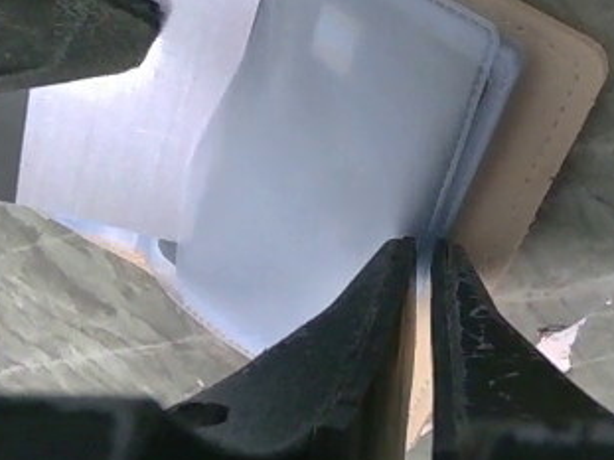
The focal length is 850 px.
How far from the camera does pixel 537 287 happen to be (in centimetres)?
15.2

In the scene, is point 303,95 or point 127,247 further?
point 127,247

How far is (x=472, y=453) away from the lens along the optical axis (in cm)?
3.5

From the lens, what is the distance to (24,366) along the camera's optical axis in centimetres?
27.9

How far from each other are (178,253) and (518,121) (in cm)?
8.6

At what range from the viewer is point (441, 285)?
0.120 metres

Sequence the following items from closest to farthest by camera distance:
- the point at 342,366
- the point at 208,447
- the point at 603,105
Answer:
the point at 208,447
the point at 342,366
the point at 603,105

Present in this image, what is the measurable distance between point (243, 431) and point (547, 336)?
0.097m

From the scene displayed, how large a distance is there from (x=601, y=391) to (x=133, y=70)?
105 millimetres

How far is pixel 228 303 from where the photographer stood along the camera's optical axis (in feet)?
0.626

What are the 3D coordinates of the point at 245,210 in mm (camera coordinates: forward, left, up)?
(174, 11, 4)

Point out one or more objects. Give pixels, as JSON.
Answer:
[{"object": "clear sleeve", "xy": [358, 137]}]

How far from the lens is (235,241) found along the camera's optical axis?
180 mm

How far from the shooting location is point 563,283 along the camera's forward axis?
0.149m

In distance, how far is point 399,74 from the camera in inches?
5.50

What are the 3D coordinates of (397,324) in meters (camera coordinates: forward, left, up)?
(0.118, -0.013, -0.013)

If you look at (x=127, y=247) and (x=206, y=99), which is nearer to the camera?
(x=206, y=99)

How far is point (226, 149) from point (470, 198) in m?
0.050
